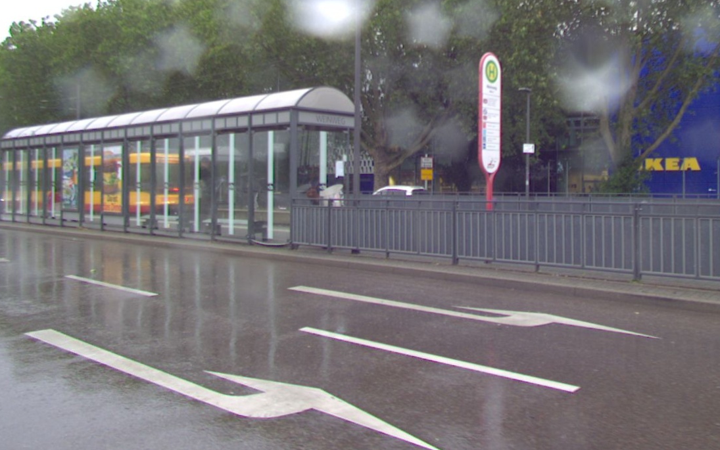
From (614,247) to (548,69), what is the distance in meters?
21.9

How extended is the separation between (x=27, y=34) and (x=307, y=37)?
34551 millimetres

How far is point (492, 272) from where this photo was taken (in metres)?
9.04

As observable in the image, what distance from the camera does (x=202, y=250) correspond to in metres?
13.7

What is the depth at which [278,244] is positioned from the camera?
1413 cm

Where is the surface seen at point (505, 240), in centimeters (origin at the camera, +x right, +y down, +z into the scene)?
(206, 21, 916)

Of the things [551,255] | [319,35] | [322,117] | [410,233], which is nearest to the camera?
[551,255]

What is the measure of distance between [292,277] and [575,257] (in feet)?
18.6

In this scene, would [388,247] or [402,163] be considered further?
[402,163]

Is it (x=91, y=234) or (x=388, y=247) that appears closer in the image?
(x=388, y=247)

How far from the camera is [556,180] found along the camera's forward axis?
6260 centimetres

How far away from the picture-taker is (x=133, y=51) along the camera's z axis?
56413mm

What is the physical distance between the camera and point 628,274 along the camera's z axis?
8047 millimetres

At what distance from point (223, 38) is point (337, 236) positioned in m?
28.6

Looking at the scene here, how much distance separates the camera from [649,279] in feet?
25.4

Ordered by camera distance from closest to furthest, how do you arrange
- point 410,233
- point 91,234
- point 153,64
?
point 410,233, point 91,234, point 153,64

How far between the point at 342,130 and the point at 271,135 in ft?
5.93

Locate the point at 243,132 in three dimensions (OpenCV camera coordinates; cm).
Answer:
(-259, -204, 1503)

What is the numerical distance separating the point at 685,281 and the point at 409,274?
3.77 m

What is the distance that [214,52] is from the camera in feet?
120

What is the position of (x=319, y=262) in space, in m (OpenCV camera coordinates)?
(-0.64, 0.60, 11.09)

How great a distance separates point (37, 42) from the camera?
59929 mm

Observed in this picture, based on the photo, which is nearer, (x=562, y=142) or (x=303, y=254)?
(x=303, y=254)
